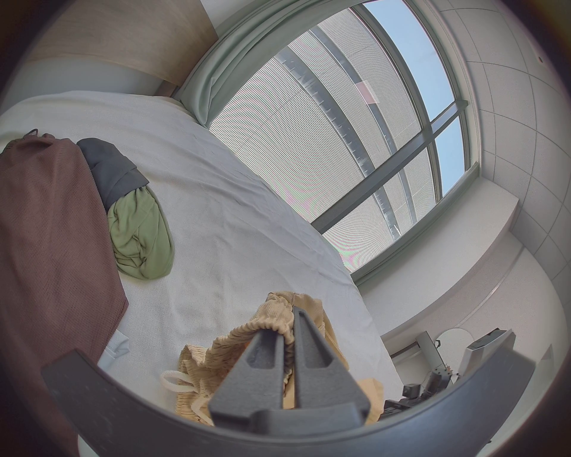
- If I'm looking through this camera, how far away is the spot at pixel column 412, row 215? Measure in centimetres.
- It's roughly 163.7 centimetres from the lens.
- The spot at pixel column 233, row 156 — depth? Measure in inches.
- Roughly 34.2 inches from the viewpoint.
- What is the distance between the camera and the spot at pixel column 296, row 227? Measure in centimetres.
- Its depth is about 93.4 centimetres.
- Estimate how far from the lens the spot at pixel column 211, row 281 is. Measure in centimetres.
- Looks like 24.8 centimetres.
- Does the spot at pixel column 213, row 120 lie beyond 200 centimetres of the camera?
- no
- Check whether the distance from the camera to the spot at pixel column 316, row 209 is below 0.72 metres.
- no
